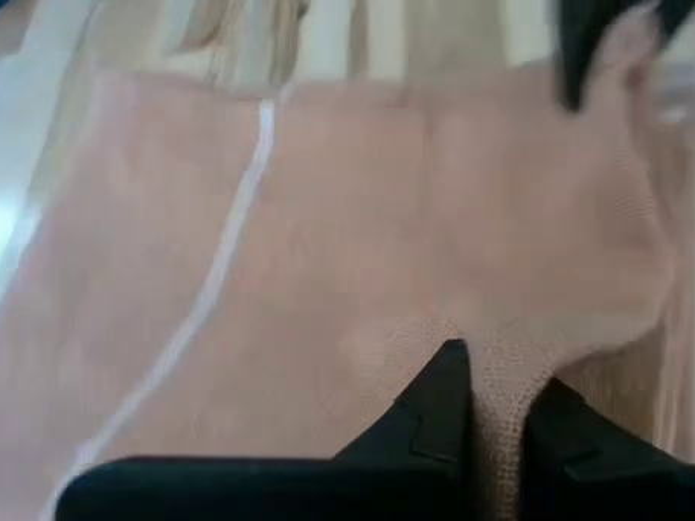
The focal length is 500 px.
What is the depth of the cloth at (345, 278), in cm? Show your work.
Actual span ≈ 27.3 cm
Endpoints: (13, 281), (694, 275)
Apparent span = sqrt((694 - 13)^2 + (281 - 275)^2) = 681 px
Distance from the camera = focal length * actual span / apparent span = 500 * 27.3 / 681 = 20.0 cm
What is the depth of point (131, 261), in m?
0.205
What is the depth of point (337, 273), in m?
0.184
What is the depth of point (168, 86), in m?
0.242
